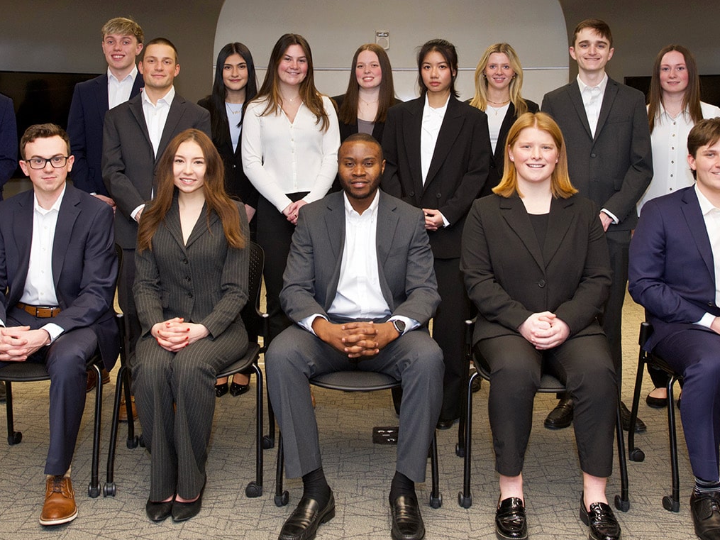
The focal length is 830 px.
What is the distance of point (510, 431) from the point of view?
3.04 metres

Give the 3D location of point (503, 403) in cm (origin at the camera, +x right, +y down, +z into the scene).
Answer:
(53, 49, 305)

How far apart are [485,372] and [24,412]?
2.60 meters

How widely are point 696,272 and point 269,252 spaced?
83.3 inches

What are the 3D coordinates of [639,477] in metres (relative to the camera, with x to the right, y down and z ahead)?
(1.19, 0.89, 3.51)

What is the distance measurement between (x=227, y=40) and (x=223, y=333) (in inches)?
261

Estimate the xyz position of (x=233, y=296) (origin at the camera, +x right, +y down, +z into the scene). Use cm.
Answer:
(-53, 11, 350)

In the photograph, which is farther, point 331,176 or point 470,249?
point 331,176

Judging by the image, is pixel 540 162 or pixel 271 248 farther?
pixel 271 248

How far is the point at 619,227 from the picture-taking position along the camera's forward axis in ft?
13.2

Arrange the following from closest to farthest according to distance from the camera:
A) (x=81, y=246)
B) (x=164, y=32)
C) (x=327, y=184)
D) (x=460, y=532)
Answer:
1. (x=460, y=532)
2. (x=81, y=246)
3. (x=327, y=184)
4. (x=164, y=32)

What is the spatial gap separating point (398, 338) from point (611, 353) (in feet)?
3.16

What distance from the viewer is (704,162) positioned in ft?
10.9

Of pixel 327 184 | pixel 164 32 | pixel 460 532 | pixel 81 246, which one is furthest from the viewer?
pixel 164 32

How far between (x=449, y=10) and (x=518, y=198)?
6.54 meters

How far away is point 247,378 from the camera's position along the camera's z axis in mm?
4871

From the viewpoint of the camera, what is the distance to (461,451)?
12.4ft

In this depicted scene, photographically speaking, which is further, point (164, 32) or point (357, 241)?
point (164, 32)

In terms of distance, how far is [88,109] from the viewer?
15.1ft

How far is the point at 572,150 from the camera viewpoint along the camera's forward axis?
4085 mm

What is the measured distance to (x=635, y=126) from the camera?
402 cm

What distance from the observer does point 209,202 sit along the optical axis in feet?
11.6

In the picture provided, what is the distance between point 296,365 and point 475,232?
3.05 feet
